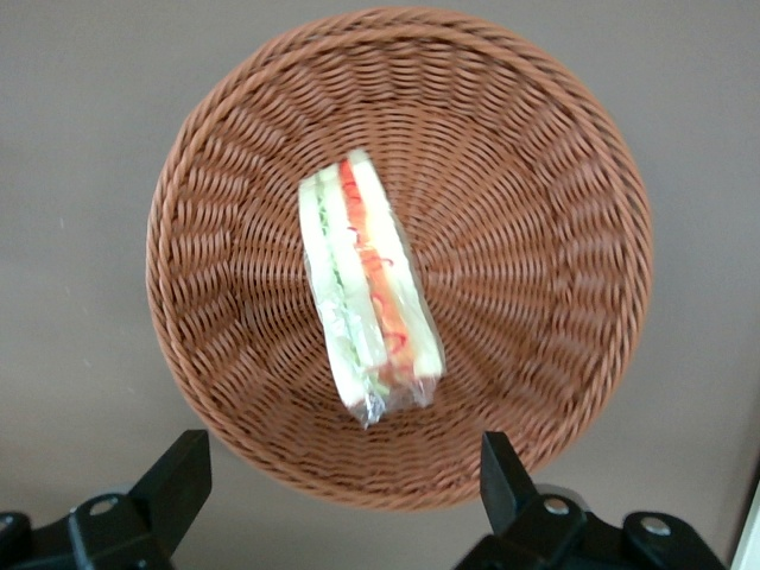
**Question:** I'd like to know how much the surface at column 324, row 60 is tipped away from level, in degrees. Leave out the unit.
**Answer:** 62

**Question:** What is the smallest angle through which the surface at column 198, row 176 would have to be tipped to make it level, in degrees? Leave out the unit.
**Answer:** 59

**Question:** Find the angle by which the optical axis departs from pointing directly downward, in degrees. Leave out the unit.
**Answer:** 8

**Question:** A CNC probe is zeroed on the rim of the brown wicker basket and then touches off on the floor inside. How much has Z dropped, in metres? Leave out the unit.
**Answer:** 0.04

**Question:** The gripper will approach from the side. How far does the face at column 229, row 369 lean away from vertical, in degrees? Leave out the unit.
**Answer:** 35

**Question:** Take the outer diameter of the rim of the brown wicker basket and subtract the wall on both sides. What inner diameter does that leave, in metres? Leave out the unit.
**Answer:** 0.27

